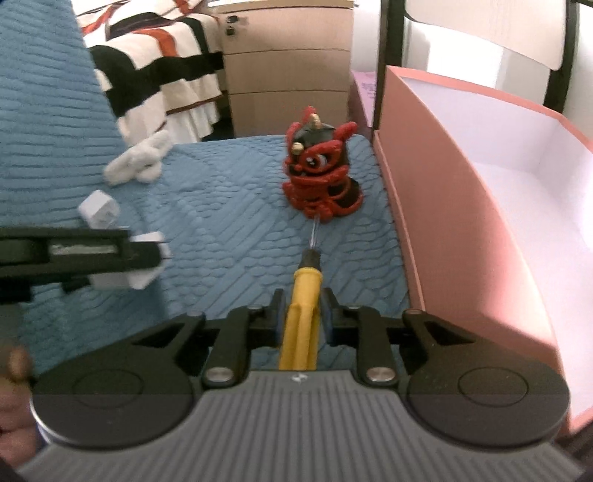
which one closer to camera, the point at (252, 317) or the screwdriver at (302, 323)? It looks like the point at (252, 317) is nearer.
Which one's further back, the striped bedspread at (156, 71) or the pink box at (482, 208)? the striped bedspread
Estimate the distance from the camera to the wooden drawer cabinet at (285, 74). Use centimetres. Close to 77.3 centimetres.
Depth estimate for the point at (382, 218), please. Use centimetres. Approximately 24.8 centimetres.
How far is the point at (323, 304) from where the picture was taken in centimetres? Somewhere near 11.3 centimetres.
